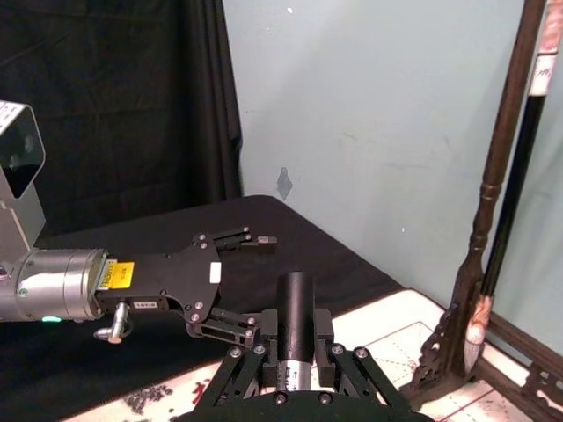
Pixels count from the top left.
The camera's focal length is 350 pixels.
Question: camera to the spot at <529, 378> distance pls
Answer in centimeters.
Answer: 24.3

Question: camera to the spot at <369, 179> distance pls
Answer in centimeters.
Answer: 49.5

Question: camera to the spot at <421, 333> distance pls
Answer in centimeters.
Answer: 38.6

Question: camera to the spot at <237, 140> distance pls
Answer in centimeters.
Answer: 86.1

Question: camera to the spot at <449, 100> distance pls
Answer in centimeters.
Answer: 35.8

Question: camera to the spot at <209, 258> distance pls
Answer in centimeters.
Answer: 29.5

